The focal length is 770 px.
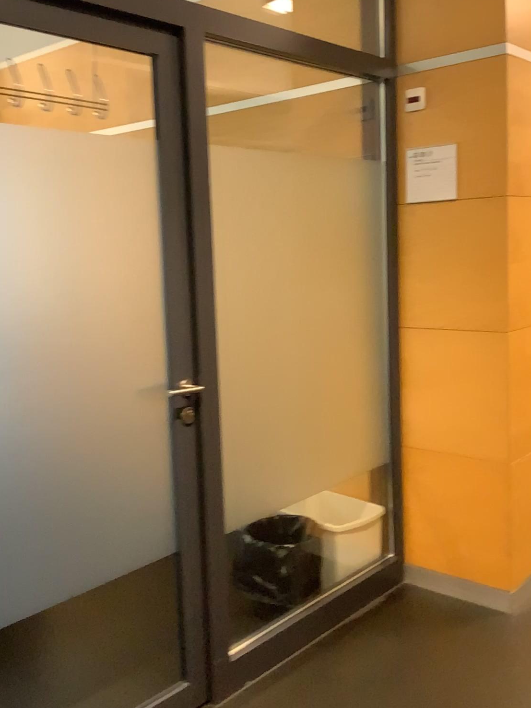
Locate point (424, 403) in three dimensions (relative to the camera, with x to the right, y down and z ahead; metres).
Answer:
(0.64, 0.20, 3.13)

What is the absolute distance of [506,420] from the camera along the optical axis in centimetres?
296

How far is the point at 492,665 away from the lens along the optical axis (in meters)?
2.63

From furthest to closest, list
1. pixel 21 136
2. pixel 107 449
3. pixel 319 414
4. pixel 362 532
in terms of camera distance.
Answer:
1. pixel 362 532
2. pixel 319 414
3. pixel 107 449
4. pixel 21 136

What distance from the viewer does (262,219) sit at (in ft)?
8.34

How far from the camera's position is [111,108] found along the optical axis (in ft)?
13.9

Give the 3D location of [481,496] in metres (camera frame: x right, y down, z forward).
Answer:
(0.83, 0.55, 3.01)

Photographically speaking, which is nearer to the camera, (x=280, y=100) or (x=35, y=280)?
(x=35, y=280)

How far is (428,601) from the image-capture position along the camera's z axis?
314cm

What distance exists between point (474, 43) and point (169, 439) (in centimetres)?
180

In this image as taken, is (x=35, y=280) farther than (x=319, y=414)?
No

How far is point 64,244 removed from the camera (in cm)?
197

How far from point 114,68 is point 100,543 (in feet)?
9.93

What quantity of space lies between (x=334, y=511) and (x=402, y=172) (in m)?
1.48

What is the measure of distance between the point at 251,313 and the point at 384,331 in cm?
83

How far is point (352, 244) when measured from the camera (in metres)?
3.20

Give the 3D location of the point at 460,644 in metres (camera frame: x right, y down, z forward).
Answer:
(0.69, 1.02, 2.78)

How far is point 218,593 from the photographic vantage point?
2435 mm

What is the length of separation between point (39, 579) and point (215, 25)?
165cm

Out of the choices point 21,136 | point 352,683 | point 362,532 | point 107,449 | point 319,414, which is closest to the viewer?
point 21,136

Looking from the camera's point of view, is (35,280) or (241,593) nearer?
(35,280)

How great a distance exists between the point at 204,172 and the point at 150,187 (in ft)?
0.63

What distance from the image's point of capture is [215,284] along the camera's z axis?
2.37m
